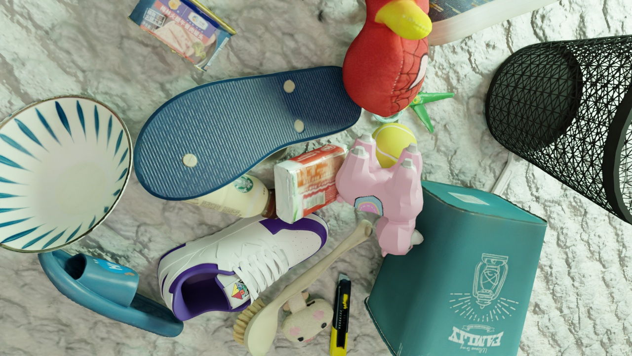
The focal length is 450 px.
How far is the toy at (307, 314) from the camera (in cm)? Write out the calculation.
Edges: (284, 319), (332, 319)
Real size across the view: about 7.6 cm
Size in the image = 332 - 284 = 48 px
Distance = focal length * real size / size in the image = 450 * 7.6 / 48 = 71.2 cm
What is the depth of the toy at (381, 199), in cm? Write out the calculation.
Edges: (406, 146), (406, 254)
Real size across the view: about 13.9 cm
Size in the image = 254 - 146 = 108 px
Distance = focal length * real size / size in the image = 450 * 13.9 / 108 = 57.9 cm
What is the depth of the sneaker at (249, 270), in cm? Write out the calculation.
Edges: (162, 297), (328, 228)
Real size across the view: about 23.9 cm
Size in the image = sqrt((328 - 162)^2 + (297 - 228)^2) = 180 px
Distance = focal length * real size / size in the image = 450 * 23.9 / 180 = 59.8 cm
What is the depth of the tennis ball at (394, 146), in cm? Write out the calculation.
Edges: (379, 162), (411, 131)
Real size across the view: about 6.2 cm
Size in the image = sqrt((411 - 379)^2 + (162 - 131)^2) = 45 px
Distance = focal length * real size / size in the image = 450 * 6.2 / 45 = 62.0 cm
